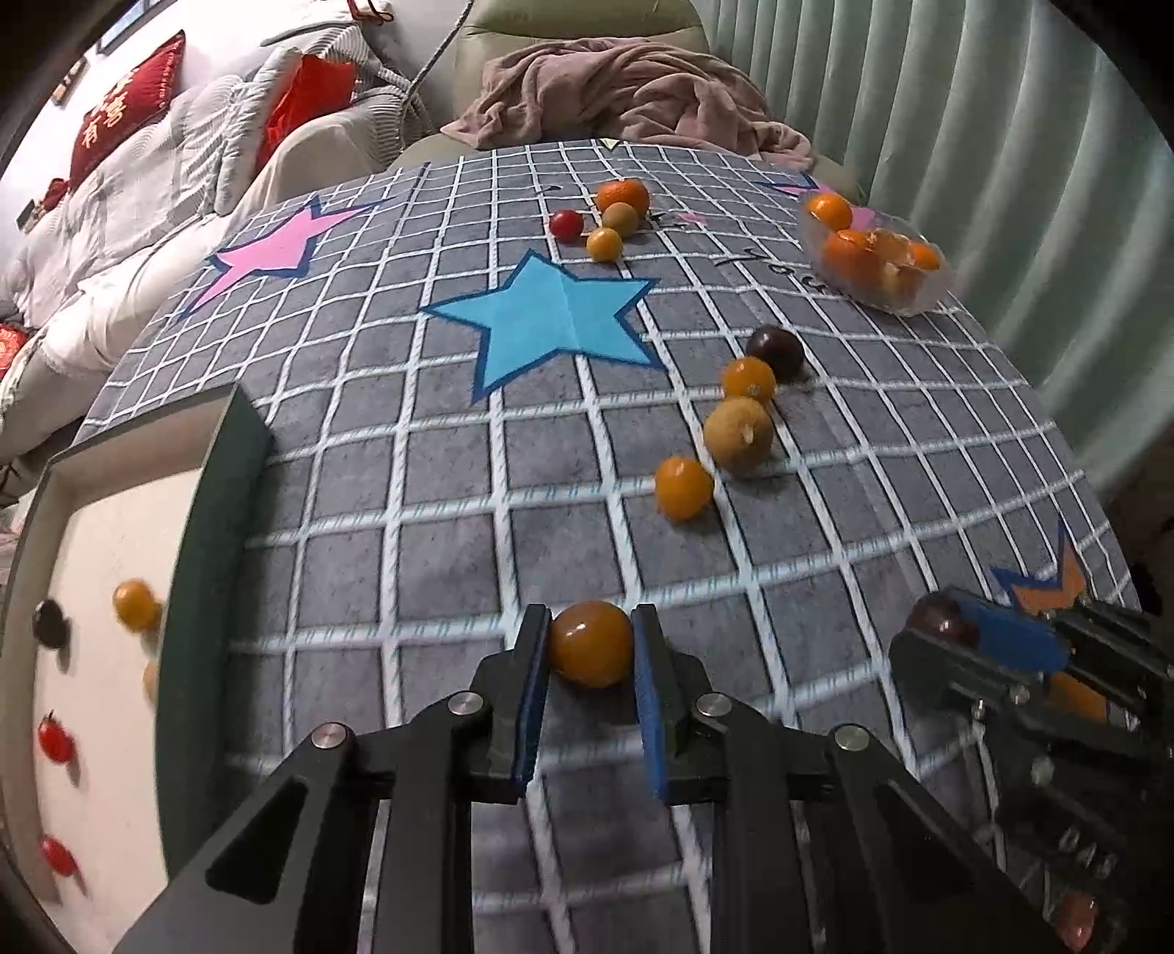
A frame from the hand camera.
In this photo, the way the red tomato at (x=564, y=223) must go, left or right, to reach the pink star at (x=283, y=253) is left.
Carrying the pink star to the orange-yellow tomato at (x=682, y=485) means a horizontal move to the right in the frame.
the orange-yellow tomato at (x=682, y=485) is the destination; in depth from the camera, the pink star goes closer
